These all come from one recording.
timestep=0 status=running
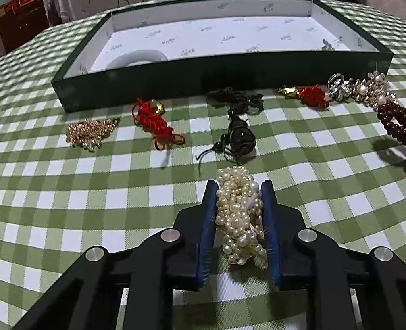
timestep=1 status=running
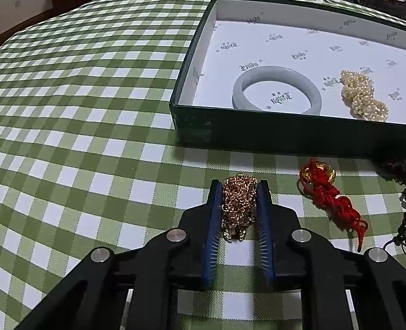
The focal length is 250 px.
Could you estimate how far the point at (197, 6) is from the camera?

That's 30.6 centimetres.

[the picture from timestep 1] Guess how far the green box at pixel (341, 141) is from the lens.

The green box at pixel (341, 141) sits about 13.6 centimetres away.

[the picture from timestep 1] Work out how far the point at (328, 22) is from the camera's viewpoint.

Estimated at 24.6 centimetres.

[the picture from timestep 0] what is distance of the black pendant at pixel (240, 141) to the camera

That's 15.2 centimetres.

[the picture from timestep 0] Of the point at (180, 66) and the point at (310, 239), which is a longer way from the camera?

The point at (180, 66) is the farther one.

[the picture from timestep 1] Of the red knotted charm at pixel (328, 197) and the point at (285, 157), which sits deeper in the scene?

That would be the point at (285, 157).

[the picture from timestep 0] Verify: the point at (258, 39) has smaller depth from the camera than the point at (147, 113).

No

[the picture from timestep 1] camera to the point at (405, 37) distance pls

22.7 centimetres, roughly.

